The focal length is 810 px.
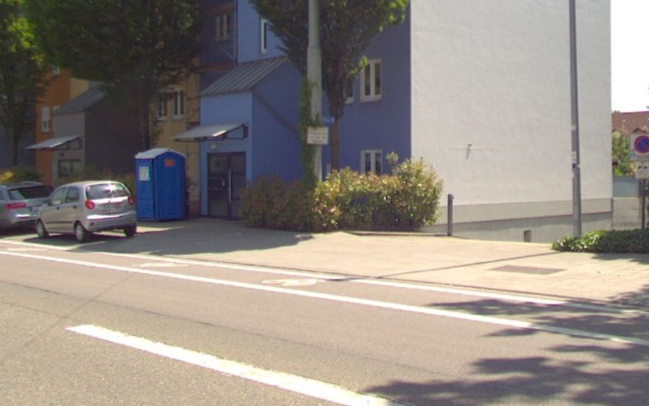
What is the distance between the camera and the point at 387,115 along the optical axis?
2424cm

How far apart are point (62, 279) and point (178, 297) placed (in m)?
3.14

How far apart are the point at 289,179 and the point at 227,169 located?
193 cm

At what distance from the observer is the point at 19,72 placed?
36917 millimetres

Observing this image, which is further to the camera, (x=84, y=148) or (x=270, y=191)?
(x=84, y=148)

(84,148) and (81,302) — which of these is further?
(84,148)

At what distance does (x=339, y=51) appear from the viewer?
2230cm

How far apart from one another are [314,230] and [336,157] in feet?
9.28

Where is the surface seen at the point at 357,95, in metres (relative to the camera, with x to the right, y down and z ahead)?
(1.08, -3.23, 25.21)

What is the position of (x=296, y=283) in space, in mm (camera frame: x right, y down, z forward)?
(-380, 1156, 12331)

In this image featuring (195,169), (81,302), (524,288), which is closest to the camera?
(81,302)

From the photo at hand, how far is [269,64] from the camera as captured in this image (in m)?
26.7

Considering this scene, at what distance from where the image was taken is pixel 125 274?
13.7 m

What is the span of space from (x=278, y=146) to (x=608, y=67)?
13952 mm

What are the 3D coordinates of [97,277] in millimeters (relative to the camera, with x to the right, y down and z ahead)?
(-3414, 1089, 13077)

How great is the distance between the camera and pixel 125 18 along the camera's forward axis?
26940 millimetres

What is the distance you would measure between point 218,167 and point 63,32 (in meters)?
6.37

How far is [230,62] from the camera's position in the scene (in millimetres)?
30443

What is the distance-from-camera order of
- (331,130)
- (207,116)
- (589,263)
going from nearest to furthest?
(589,263), (331,130), (207,116)

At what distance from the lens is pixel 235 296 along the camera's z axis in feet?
34.7

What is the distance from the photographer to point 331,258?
16358 millimetres

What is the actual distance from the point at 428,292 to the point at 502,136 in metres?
16.4
